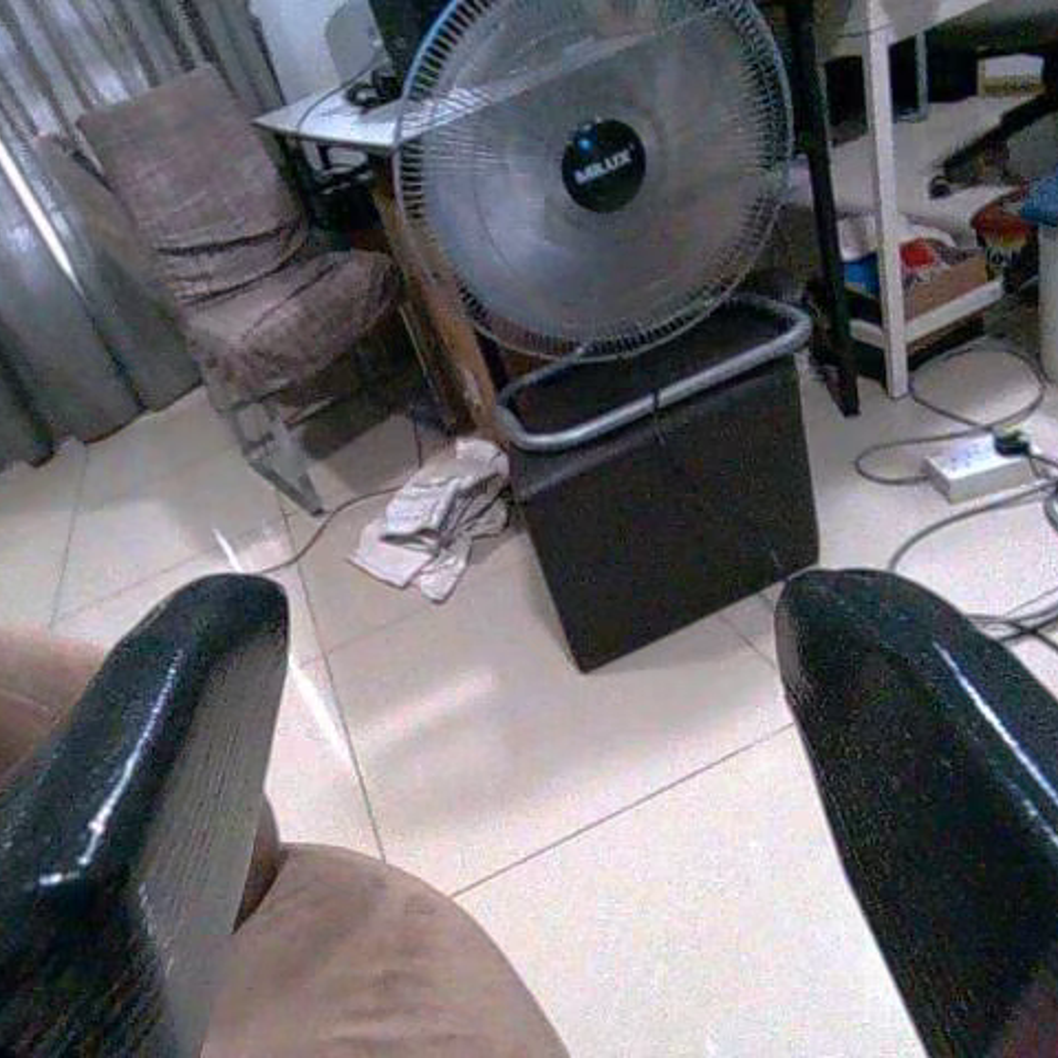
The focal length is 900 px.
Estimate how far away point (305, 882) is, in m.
0.639
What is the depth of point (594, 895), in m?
0.922
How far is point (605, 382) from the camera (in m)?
1.110
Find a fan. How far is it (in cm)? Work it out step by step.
Position in the image: (596, 148)
Endpoints: (406, 223), (772, 223)
Size in pixels = 772 − 406 = 366 px
Physical size ≈ 41.8 cm
Depth = focal length × physical size ÷ size in pixels = 900 × 41.8 ÷ 366 = 102.8 cm
